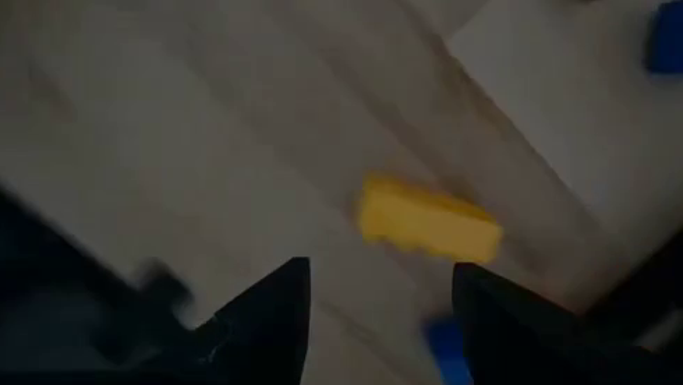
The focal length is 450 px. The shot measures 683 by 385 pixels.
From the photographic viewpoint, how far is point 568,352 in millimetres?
62

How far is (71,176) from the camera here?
21.7cm

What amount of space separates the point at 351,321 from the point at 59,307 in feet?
0.502

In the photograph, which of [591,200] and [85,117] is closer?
[85,117]

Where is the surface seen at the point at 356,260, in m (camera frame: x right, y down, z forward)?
(0.008, 0.035, 0.235)

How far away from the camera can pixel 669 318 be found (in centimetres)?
22.3

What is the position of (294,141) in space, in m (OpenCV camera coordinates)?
(-0.022, -0.024, 0.218)

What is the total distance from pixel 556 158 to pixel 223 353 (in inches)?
8.27

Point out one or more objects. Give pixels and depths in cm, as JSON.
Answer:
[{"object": "yellow brick", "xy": [431, 223], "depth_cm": 20.0}]

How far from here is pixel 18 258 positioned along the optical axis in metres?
0.226

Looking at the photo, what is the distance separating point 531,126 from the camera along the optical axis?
221mm

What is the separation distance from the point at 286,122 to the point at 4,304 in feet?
0.572

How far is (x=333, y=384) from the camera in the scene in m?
0.253

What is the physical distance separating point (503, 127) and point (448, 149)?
0.029m

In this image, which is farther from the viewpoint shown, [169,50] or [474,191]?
[474,191]

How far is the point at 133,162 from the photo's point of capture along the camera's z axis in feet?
0.711

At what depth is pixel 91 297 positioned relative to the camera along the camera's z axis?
23.3cm
